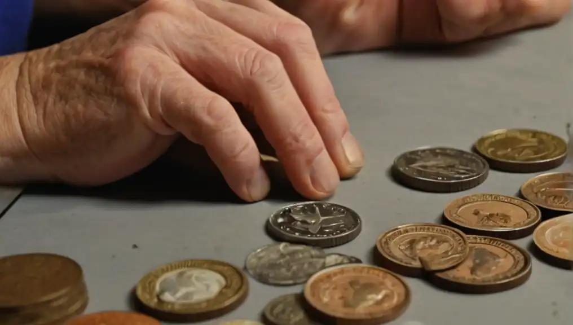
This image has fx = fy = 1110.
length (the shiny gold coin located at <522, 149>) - 3.0 cm.
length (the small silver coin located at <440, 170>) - 3.1 cm.
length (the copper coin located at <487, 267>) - 2.7 cm.
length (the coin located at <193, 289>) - 2.9 cm.
